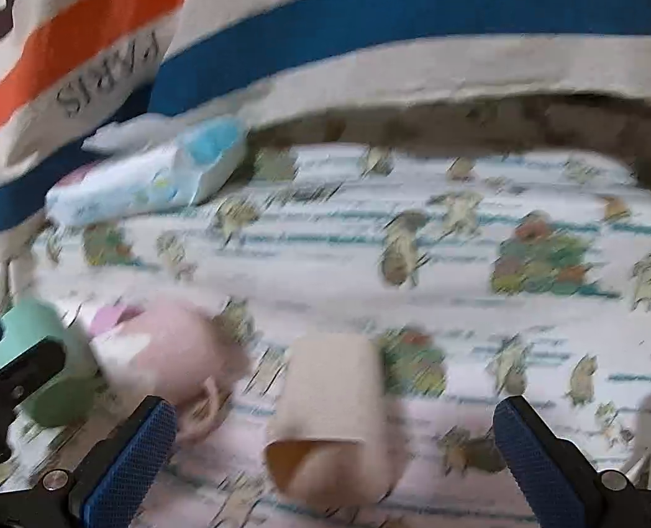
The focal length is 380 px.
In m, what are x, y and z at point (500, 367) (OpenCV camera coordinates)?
(0.142, 0.083, 0.277)

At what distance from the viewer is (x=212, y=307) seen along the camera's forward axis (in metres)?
0.34

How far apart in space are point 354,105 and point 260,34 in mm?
108

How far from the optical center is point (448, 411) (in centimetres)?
26.6

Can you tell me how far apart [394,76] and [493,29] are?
0.08 metres

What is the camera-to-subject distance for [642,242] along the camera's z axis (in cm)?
20.4

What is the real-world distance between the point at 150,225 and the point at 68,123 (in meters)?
0.16

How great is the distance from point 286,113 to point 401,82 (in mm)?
123

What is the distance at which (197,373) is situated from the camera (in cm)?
28.2

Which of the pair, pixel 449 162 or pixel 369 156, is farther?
pixel 369 156

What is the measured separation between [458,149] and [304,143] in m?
0.16

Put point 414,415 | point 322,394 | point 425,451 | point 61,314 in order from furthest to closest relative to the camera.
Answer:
1. point 61,314
2. point 414,415
3. point 425,451
4. point 322,394

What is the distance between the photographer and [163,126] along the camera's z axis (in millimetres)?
324

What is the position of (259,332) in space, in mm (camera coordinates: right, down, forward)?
(-60, 62, 340)

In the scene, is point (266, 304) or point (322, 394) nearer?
point (322, 394)

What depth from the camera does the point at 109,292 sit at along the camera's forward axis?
38.3cm

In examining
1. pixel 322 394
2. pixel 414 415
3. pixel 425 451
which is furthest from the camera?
pixel 414 415

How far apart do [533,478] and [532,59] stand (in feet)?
0.87

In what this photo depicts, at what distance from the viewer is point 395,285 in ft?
0.90

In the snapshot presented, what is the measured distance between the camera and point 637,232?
203 mm

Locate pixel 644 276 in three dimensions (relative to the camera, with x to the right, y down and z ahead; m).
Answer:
(0.240, 0.005, 0.213)

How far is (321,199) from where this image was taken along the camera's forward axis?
0.28m
